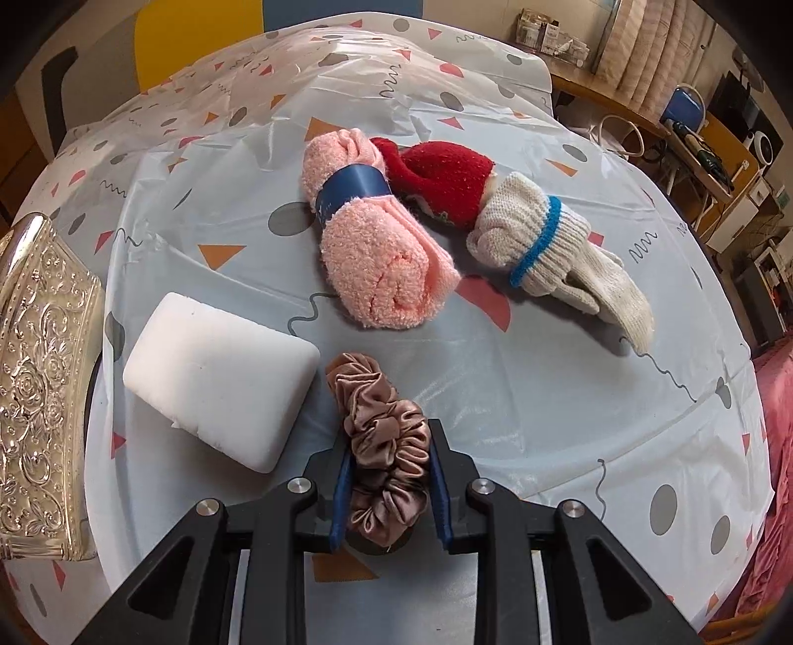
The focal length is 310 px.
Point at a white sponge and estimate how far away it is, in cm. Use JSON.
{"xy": [229, 379], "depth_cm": 10.9}
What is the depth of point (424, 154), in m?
0.148
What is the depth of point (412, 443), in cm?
10.1
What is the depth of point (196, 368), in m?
0.109
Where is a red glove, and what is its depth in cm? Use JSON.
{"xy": [450, 180], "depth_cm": 14.5}
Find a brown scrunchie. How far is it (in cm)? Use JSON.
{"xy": [386, 428], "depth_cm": 9.7}
